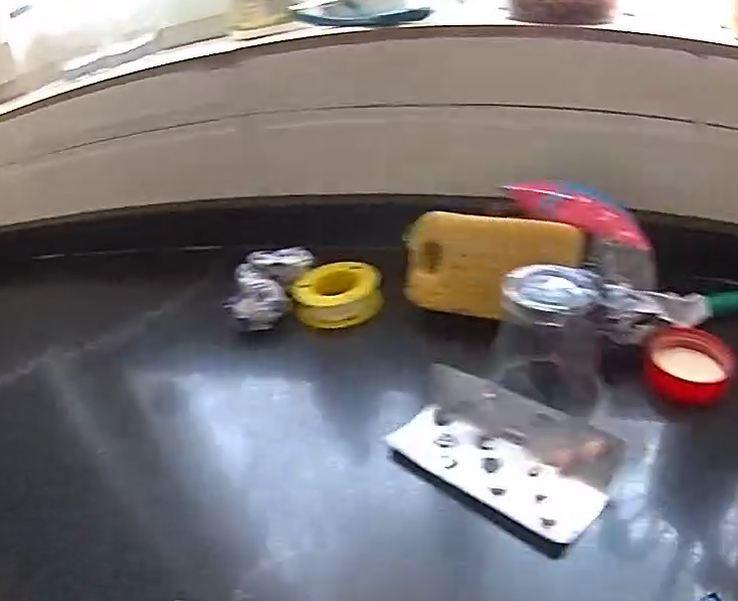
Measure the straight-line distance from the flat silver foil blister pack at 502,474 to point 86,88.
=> Somewhere around 0.491 meters.
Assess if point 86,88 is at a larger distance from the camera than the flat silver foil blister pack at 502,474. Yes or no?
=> yes
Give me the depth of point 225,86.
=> Roughly 0.475 meters from the viewpoint.
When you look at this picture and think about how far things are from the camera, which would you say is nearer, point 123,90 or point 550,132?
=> Point 550,132 is closer to the camera.
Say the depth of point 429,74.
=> I'd estimate 0.420 meters.
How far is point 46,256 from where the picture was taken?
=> About 0.627 meters.
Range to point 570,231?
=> It's roughly 0.360 meters from the lens.
